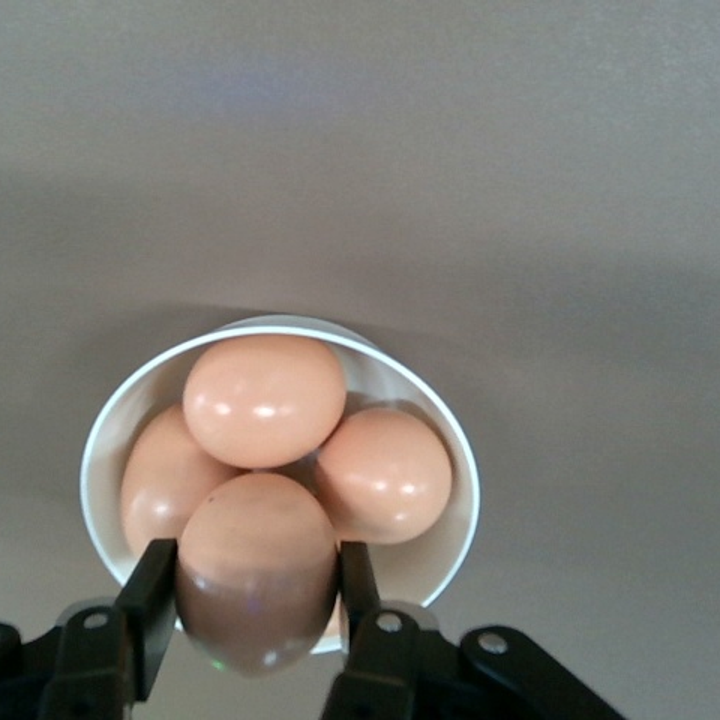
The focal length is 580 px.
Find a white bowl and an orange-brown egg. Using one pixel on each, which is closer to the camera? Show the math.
White bowl: pixel (417, 569), depth ≈ 18.7 cm
Orange-brown egg: pixel (257, 548), depth ≈ 14.4 cm
Compare the depths: 14.4 < 18.7
Closer to the camera: orange-brown egg
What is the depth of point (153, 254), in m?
0.191
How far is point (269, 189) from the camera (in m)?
0.182
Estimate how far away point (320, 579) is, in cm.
14.6
